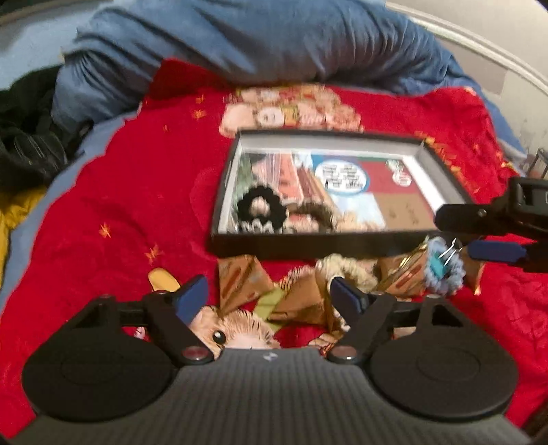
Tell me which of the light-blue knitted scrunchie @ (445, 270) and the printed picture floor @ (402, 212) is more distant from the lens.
The farther one is the printed picture floor.

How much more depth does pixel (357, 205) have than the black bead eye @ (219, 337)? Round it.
11cm, approximately.

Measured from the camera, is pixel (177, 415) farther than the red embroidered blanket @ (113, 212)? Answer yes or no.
No

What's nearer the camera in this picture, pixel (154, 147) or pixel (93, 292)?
Pixel (93, 292), I think.

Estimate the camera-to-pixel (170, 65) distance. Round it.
Pixel (170, 65) sits about 47cm away.

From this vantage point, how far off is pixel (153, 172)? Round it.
Maybe 34cm.

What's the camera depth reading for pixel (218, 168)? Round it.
Its depth is about 35cm.

